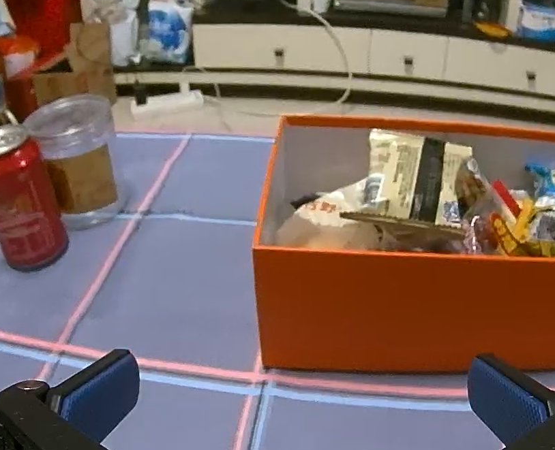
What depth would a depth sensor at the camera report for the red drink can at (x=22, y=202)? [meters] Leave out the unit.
0.377
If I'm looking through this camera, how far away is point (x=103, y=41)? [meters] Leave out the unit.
1.574
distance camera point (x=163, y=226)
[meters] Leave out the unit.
0.459
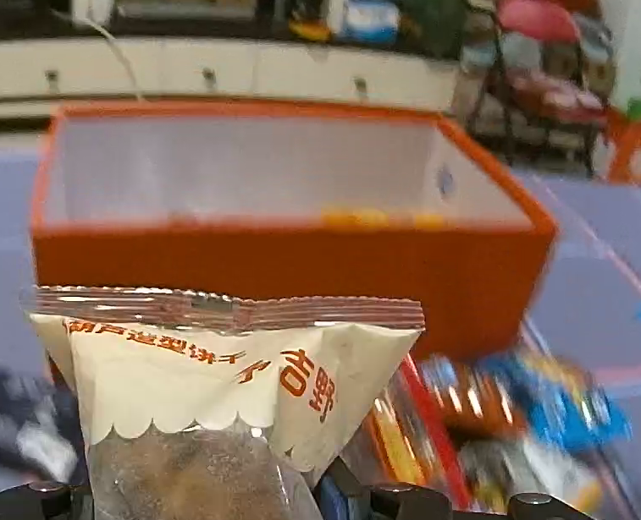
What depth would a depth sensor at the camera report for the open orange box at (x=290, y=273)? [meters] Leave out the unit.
0.313
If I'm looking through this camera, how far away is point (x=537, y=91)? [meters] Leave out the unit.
1.483
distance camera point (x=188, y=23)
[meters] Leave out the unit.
1.554
